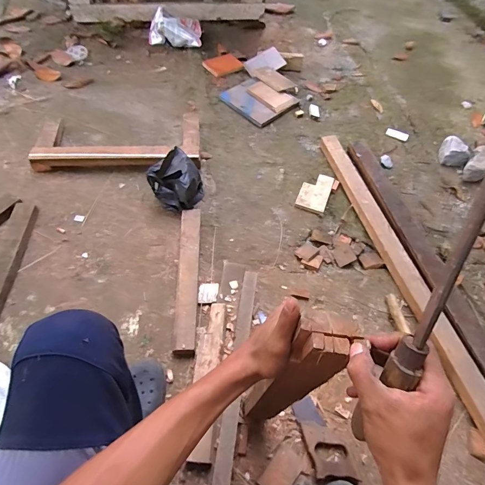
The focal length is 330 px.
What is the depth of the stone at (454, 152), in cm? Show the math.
Edge pixels: (438, 151), (471, 151)
True size ≈ 12.9 cm
Apparent size = 471 − 438 = 33 px
Distance = focal length × true size ÷ apparent size = 330 × 12.9 ÷ 33 = 129.0 cm
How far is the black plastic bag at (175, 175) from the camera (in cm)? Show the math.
Edge pixels: (159, 161), (196, 205)
True size ≈ 19.1 cm
Apparent size = √((196 − 159)² + (205 − 161)²) = 57 px
Distance = focal length × true size ÷ apparent size = 330 × 19.1 ÷ 57 = 110.6 cm
